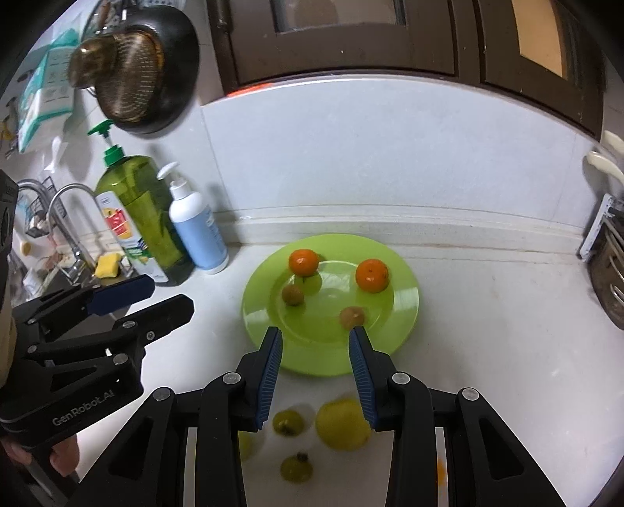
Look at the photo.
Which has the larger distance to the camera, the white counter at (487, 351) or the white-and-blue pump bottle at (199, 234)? The white-and-blue pump bottle
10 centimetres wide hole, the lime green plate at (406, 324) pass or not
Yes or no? No
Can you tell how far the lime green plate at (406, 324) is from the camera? About 24.9 centimetres
